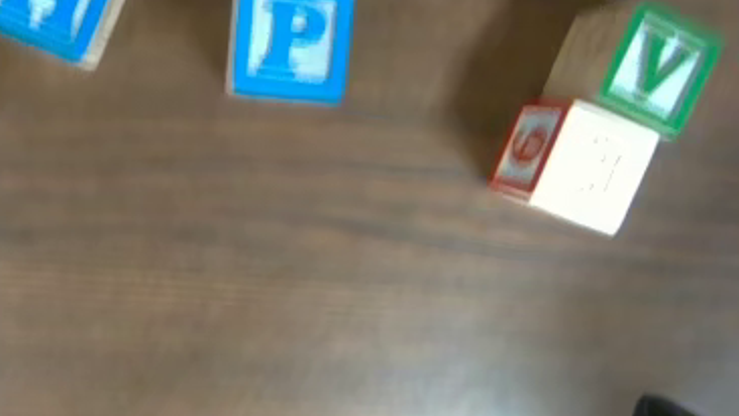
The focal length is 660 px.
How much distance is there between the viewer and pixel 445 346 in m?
0.232

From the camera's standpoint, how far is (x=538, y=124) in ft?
0.695

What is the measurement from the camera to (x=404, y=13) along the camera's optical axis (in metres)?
0.211

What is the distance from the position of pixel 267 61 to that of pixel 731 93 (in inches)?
6.51

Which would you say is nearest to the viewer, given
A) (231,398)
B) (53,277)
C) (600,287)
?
(53,277)

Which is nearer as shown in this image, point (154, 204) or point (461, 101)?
point (154, 204)

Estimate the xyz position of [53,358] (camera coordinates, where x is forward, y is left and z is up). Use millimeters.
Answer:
(198, 102, -49)

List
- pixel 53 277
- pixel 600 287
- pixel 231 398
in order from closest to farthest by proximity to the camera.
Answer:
pixel 53 277 < pixel 231 398 < pixel 600 287

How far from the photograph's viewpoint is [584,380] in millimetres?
248

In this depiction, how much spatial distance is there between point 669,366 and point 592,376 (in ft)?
0.097

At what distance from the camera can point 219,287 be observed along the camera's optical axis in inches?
8.21

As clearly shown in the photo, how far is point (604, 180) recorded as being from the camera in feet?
0.668

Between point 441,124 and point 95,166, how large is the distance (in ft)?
0.364

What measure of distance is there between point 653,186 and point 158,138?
168 mm

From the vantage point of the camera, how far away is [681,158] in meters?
0.244

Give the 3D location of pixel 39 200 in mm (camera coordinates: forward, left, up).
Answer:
(190, 102, 2)

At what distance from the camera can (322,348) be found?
0.221 m

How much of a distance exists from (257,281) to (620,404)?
14.2cm

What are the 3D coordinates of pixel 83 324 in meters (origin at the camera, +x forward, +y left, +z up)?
(0.199, 0.092, -0.037)

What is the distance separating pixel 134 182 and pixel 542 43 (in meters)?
0.139

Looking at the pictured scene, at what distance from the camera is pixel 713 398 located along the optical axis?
0.264m

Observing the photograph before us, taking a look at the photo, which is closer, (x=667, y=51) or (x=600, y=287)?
(x=667, y=51)
